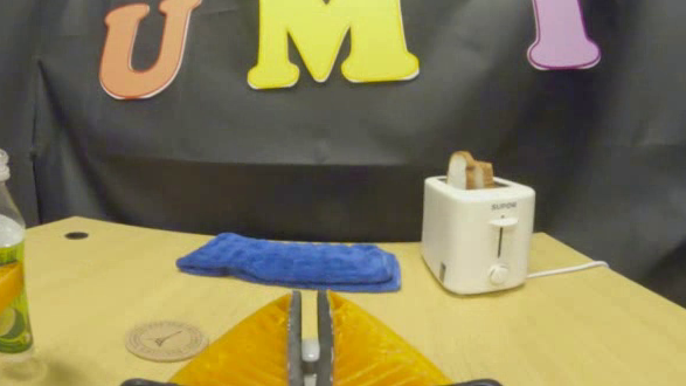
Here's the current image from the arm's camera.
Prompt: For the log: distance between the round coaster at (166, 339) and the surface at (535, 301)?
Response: approximately 44.8 cm

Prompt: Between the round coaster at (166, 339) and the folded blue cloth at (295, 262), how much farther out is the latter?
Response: approximately 25.4 cm

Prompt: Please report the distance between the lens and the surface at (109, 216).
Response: approximately 86.8 cm

